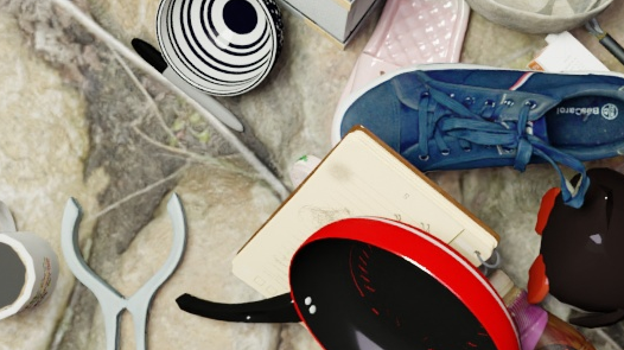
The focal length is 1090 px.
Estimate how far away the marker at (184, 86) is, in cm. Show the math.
Edge pixels: (132, 39), (241, 131)
True span across the view ~ 13.7 cm
Span in the image = sqrt((241 - 132)**2 + (131 - 39)**2) = 143 px
Distance = focal length * true span / span in the image = 1090 * 13.7 / 143 = 104.4 cm
